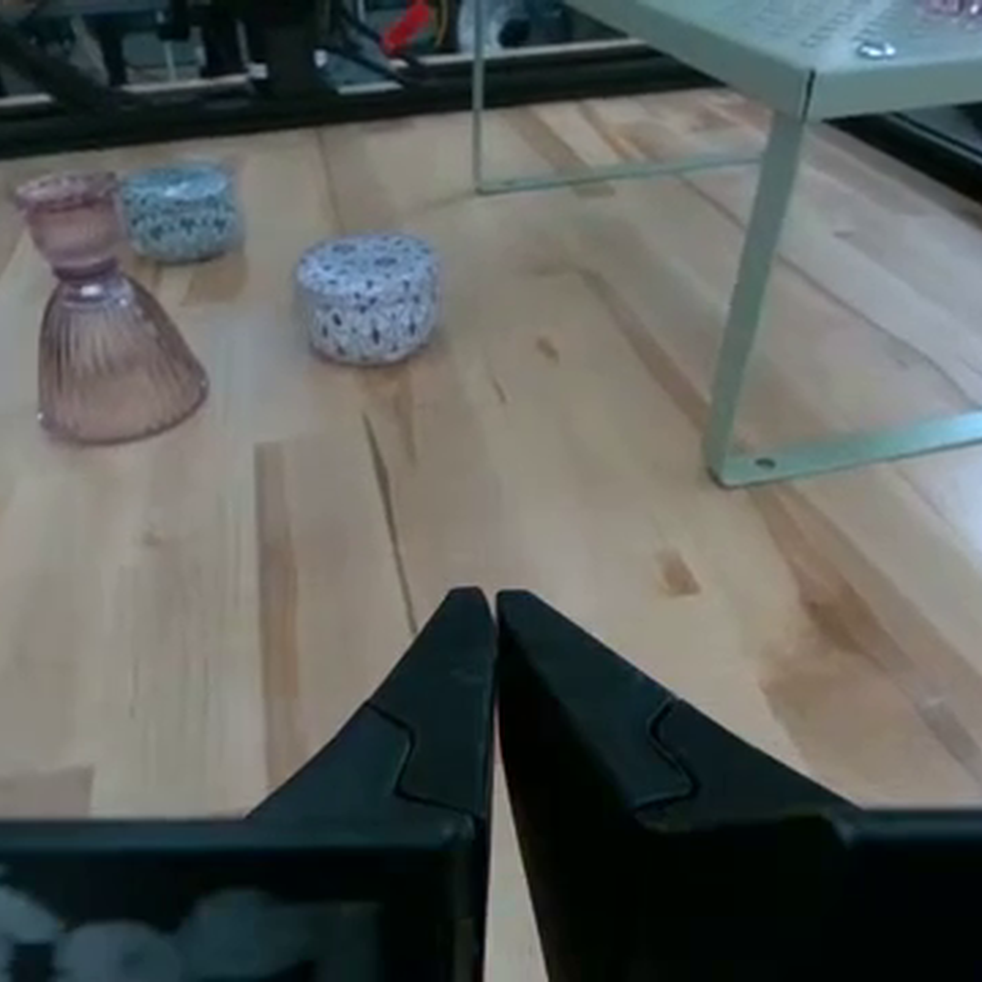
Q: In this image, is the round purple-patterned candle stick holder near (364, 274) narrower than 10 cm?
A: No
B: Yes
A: B
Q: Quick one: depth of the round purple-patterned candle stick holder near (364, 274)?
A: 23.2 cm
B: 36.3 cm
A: B
